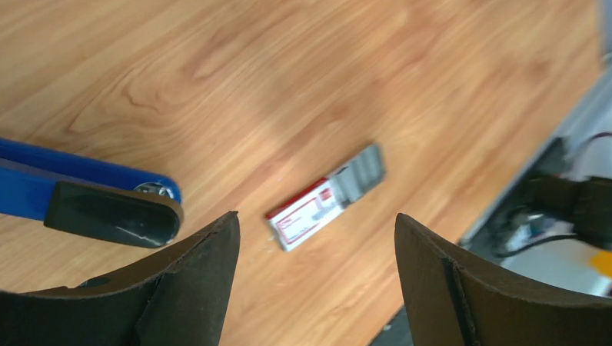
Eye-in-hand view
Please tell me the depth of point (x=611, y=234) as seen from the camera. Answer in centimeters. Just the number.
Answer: 37.5
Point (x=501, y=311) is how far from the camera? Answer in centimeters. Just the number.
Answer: 6.0
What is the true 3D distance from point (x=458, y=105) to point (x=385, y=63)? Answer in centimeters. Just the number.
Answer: 12.3
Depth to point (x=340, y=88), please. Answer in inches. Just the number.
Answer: 11.9
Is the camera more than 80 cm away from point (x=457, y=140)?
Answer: No.
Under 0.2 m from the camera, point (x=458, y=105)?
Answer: No.
